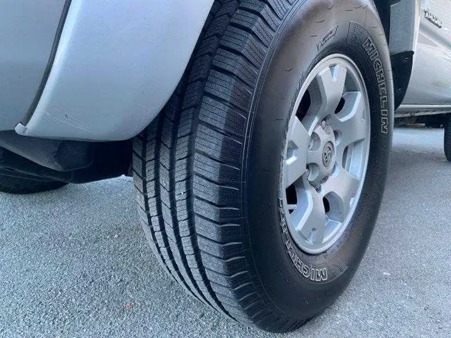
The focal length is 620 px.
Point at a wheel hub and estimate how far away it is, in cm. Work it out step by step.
Pixel: (326, 154)
Opposite edges: (311, 253), (339, 54)
Size in the image = sqrt((339 - 311)^2 + (253 - 54)^2) = 201 px
Real size ≈ 42.0 cm
Depth = focal length * real size / size in the image = 620 * 42.0 / 201 = 129.6 cm
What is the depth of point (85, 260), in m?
1.50
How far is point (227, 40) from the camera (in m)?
1.05
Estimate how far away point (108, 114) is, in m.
0.97
